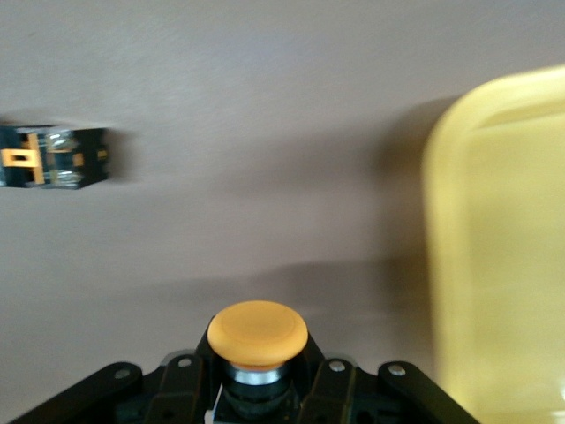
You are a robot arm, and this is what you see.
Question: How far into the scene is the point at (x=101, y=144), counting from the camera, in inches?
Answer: 7.3 in.

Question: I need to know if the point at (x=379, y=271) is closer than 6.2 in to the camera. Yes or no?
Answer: No.

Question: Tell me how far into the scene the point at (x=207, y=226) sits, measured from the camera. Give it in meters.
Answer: 0.204 m.

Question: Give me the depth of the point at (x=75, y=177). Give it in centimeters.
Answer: 16.7 cm.

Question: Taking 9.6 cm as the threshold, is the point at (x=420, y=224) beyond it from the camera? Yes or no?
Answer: Yes.

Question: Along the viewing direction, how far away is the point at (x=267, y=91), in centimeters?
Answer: 18.2 cm.

